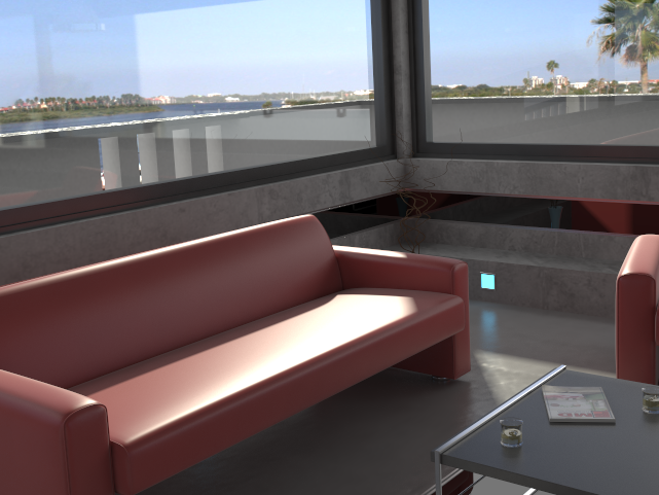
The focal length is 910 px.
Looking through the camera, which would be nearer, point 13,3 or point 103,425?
point 103,425

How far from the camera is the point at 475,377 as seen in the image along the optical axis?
504 cm

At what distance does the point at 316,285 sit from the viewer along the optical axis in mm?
5050

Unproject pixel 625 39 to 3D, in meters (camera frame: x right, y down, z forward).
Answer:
(2.02, -1.42, 6.18)

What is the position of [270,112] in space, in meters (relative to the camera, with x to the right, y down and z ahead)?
(-0.40, -0.92, 6.18)

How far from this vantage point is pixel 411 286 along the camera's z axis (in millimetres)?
4953

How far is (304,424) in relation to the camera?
449cm

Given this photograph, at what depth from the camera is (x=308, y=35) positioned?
643 centimetres

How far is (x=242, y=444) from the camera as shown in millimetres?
4299

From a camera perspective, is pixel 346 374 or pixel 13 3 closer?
pixel 346 374

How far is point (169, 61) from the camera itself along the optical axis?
5.43m

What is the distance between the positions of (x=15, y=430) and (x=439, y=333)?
2186mm

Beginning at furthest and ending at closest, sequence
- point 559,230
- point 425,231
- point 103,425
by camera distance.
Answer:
point 425,231 > point 559,230 > point 103,425

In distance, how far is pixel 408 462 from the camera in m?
4.02

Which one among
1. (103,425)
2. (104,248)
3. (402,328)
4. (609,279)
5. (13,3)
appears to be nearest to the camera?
(103,425)

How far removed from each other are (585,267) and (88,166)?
10.9 feet

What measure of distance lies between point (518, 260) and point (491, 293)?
30cm

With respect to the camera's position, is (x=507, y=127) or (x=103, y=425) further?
(x=507, y=127)

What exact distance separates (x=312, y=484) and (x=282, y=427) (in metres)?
0.64

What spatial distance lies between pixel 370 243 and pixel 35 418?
420cm

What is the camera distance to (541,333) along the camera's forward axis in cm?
576

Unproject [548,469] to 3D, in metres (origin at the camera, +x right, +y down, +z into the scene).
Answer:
(0.69, 0.70, 2.93)

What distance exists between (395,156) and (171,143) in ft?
7.59
